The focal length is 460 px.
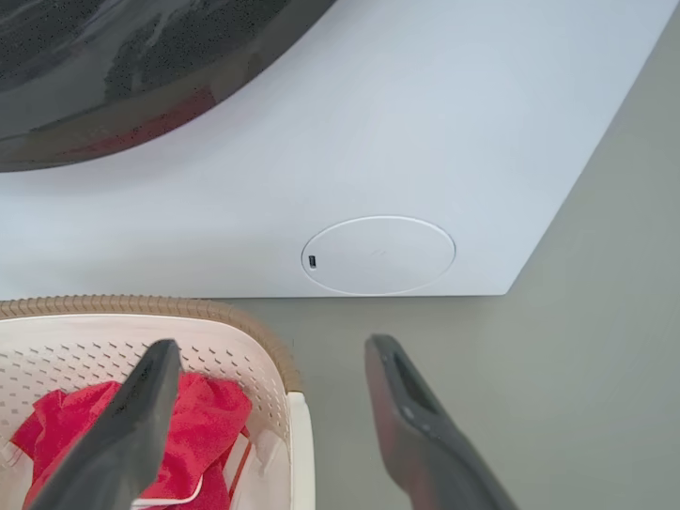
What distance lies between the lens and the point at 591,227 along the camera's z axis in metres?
0.454

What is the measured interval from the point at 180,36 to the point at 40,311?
0.217 metres

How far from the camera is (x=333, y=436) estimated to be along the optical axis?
1.179 feet

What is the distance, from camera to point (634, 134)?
1.669 feet

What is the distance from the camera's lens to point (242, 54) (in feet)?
0.565

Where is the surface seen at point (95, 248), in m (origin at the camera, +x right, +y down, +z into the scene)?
(-0.182, -0.005, 0.322)

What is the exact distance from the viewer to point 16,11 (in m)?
0.160

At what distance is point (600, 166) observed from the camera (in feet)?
1.600

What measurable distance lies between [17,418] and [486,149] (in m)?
0.410

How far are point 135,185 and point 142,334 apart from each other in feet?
0.344

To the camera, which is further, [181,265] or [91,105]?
[181,265]

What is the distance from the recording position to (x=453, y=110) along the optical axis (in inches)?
9.04

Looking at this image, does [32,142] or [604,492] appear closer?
[32,142]

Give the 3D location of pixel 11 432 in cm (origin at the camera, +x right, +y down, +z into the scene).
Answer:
(-27.8, 15.2, 34.6)

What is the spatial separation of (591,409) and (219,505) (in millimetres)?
281

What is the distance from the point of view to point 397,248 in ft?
1.091

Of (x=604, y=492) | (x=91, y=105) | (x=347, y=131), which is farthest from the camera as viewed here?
(x=604, y=492)

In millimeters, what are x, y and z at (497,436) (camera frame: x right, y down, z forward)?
(117, 136, 359)

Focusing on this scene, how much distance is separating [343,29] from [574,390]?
12.70 inches

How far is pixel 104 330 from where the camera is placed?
29.7cm

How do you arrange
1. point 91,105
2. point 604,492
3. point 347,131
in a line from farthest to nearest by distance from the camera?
point 604,492 > point 347,131 > point 91,105

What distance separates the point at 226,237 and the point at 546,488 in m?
0.285
